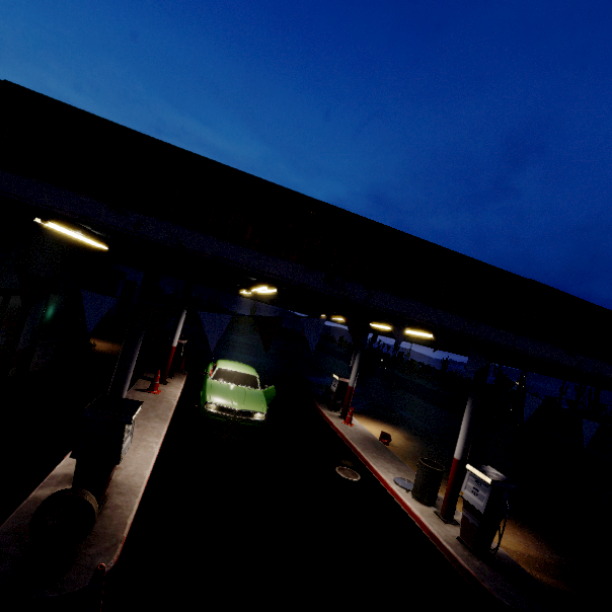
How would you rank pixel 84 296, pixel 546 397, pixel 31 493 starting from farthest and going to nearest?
pixel 546 397, pixel 31 493, pixel 84 296

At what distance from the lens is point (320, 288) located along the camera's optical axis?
305 centimetres

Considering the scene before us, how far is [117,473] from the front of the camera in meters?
5.75

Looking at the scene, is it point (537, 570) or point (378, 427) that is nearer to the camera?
point (537, 570)

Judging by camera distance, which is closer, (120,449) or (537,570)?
(120,449)

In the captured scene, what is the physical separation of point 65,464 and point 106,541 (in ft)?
6.74

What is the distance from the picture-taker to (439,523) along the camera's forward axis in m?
7.28

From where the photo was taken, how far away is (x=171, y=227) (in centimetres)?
269

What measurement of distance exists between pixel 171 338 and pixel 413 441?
10.5m

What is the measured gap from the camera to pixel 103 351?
1441 cm

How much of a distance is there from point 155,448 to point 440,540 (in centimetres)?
620

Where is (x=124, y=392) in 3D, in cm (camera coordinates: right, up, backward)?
(-312, -148, -552)

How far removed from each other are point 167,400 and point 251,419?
2814mm

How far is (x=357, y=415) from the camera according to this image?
15.5m

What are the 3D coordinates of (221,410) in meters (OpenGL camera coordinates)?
(-2.41, -2.97, -9.21)

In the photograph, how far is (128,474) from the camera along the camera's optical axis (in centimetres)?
582

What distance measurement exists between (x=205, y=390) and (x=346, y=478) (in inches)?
183

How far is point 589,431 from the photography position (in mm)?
4374

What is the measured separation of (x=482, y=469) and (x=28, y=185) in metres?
8.40

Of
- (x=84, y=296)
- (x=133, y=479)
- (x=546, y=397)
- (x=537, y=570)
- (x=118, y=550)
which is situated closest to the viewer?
(x=84, y=296)

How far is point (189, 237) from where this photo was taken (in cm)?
273

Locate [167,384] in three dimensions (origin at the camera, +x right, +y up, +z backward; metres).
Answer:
(-4.97, -2.81, -11.57)

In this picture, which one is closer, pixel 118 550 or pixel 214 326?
pixel 214 326
